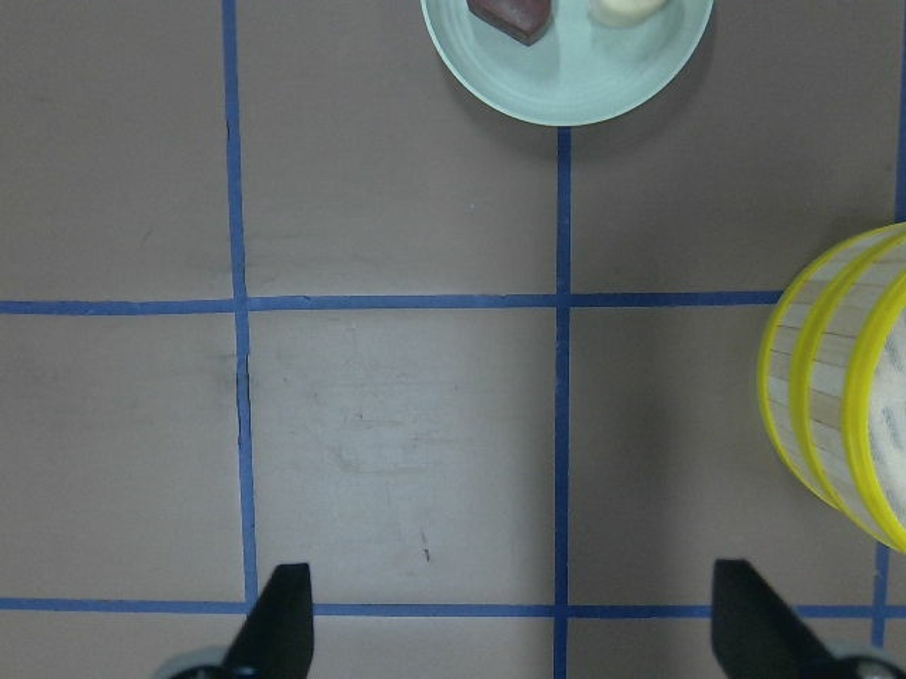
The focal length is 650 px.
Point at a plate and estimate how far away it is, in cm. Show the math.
Location: (589, 71)
Edges: (445, 62), (684, 62)
Apparent size = 684 - 445 = 239 px
Real size ≈ 16.1 cm
Depth = focal length · real size / apparent size = 650 · 16.1 / 239 = 43.8 cm
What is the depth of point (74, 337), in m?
0.499
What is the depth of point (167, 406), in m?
0.501
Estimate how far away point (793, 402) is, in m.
0.410
